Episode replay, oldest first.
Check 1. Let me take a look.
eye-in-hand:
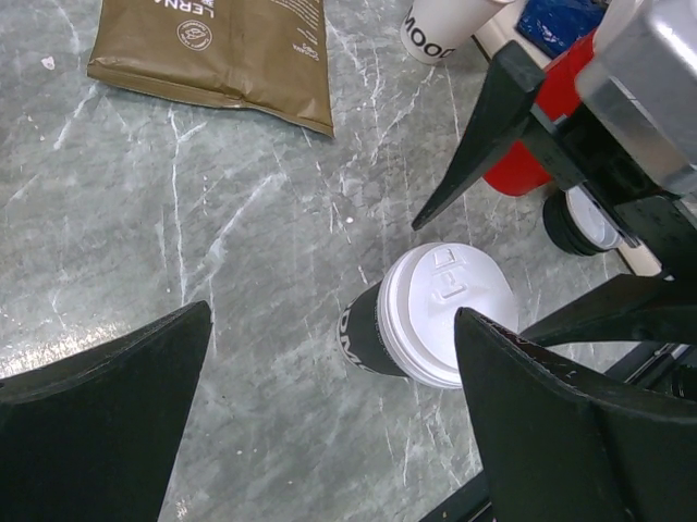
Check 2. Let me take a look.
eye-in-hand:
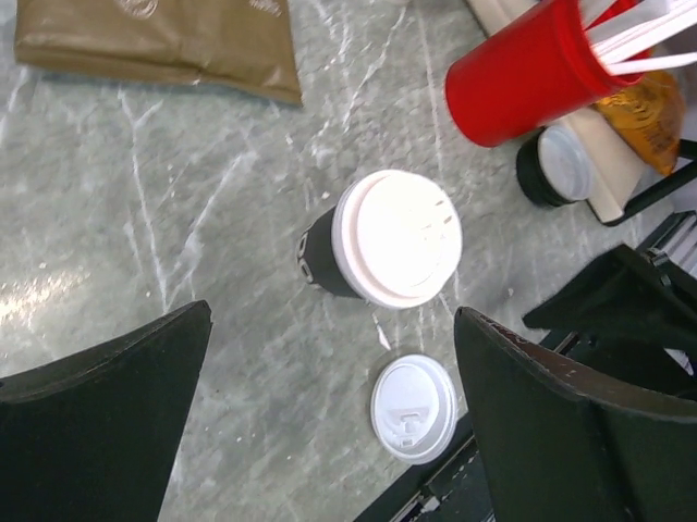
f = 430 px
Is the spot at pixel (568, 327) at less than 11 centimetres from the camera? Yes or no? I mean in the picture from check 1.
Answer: no
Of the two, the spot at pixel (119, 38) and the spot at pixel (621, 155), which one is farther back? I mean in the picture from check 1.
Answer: spot at pixel (119, 38)
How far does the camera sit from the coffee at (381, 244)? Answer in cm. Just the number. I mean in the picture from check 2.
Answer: 25.7
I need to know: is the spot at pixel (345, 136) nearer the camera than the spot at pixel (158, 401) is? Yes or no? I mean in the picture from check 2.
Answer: no
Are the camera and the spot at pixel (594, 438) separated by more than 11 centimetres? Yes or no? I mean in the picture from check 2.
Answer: no
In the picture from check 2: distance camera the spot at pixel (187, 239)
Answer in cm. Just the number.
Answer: 31.5
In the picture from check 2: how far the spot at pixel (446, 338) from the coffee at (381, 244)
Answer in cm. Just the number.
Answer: 20.4
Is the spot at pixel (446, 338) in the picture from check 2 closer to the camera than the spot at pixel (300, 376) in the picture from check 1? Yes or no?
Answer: no
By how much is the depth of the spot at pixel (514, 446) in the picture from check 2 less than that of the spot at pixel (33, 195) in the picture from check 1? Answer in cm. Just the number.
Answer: 18.9
